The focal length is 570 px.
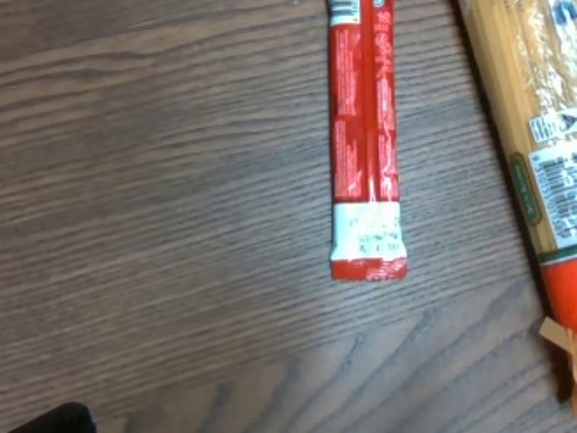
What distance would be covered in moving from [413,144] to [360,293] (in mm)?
73

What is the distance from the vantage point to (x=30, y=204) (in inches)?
10.26

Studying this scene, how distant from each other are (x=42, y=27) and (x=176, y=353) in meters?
0.154

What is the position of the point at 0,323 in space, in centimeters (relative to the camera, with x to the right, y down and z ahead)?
(-11.5, 4.4, 25.3)

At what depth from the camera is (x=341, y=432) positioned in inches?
9.58

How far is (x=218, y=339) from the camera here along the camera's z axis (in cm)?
25.0

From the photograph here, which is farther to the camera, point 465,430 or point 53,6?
point 53,6

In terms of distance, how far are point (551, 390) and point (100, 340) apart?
199 millimetres

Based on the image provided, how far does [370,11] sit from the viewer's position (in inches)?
10.25

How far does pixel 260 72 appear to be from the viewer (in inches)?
10.52

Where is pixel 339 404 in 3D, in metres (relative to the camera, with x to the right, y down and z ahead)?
(0.022, 0.082, 0.245)

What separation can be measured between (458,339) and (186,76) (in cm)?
17.0

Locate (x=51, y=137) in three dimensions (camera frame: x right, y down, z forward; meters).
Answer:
(-0.099, -0.033, 0.265)

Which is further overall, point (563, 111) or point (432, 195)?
point (432, 195)

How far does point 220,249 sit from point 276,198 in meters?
0.033

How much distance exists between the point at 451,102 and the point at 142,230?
0.495 ft

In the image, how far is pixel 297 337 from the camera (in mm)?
250

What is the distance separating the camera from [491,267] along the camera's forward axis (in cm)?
25.2

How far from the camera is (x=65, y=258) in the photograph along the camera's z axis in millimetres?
257

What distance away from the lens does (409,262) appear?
0.253 m

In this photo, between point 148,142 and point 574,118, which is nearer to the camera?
point 574,118
